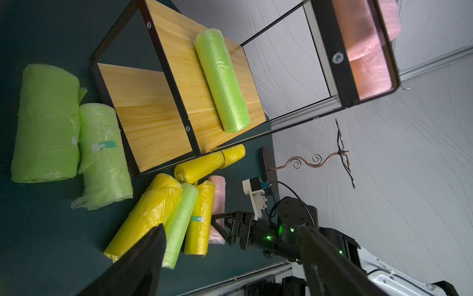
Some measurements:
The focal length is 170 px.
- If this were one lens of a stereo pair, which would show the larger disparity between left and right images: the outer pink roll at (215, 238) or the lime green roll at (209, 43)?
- The lime green roll
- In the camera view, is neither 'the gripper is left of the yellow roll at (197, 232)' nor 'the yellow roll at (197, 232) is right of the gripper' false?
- No
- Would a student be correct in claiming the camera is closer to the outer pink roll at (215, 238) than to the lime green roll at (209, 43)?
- No
